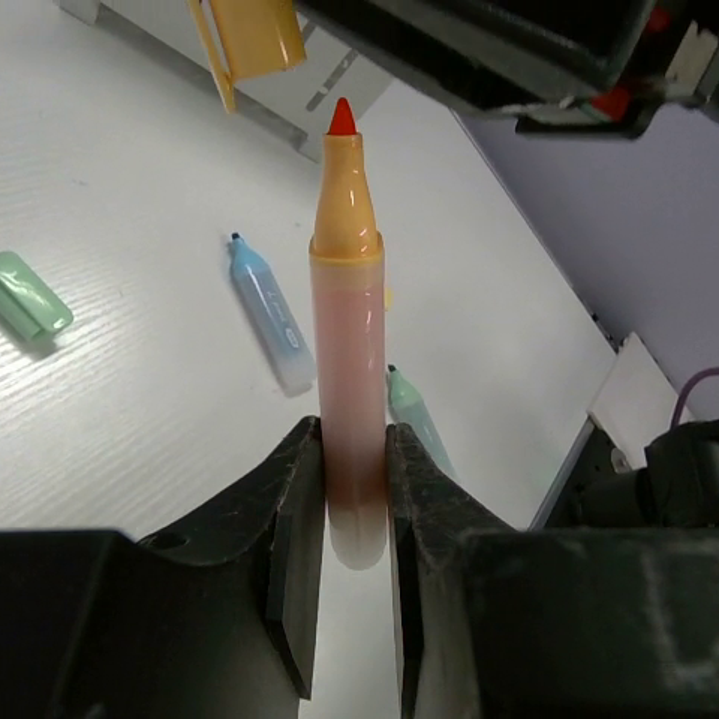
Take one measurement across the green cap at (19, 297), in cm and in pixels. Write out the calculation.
Actual size ≈ 2.4 cm
Edges: (1, 316), (40, 277)
Size in the image = √((40 − 1)² + (316 − 277)²) = 55 px
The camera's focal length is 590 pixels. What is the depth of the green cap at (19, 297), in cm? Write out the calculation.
Distance = focal length × actual size / size in the image = 590 × 2.4 / 55 = 25.7 cm
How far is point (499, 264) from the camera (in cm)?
56.2
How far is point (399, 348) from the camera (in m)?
0.423
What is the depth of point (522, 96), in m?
0.126
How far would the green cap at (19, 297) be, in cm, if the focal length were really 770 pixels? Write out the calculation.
Distance = focal length × actual size / size in the image = 770 × 2.4 / 55 = 33.6 cm
